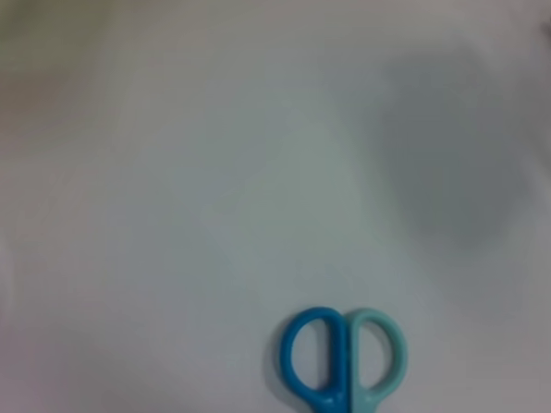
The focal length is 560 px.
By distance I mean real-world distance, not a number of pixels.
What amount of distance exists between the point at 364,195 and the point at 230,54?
8.1 centimetres

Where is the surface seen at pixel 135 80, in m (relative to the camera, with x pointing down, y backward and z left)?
(-0.049, -0.218, 0.054)

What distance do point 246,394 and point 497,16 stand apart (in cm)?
21.4

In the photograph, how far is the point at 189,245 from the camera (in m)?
0.213

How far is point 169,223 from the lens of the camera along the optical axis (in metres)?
0.213

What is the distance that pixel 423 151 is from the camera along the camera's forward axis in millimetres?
253

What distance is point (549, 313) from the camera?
25.9 cm

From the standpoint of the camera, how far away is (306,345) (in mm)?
221

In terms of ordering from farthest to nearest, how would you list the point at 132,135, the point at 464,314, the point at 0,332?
1. the point at 464,314
2. the point at 132,135
3. the point at 0,332

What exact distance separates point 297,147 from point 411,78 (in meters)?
0.067

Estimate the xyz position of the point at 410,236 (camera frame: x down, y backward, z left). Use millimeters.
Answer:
(13, -244, -58)

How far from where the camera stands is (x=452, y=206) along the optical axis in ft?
0.830

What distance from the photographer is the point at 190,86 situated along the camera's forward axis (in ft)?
0.739

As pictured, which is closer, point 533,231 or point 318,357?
point 318,357

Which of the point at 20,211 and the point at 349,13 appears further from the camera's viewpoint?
the point at 349,13

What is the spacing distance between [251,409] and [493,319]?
0.114 m

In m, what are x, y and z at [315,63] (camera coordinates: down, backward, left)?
(-0.062, -0.244, -0.017)

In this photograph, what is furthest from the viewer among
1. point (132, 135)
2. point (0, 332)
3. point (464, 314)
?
point (464, 314)

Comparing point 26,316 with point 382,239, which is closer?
point 26,316

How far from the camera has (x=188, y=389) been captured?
0.204m

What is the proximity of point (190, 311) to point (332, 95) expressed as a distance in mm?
109

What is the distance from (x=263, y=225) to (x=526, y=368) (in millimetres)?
133

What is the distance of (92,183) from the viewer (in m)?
0.206
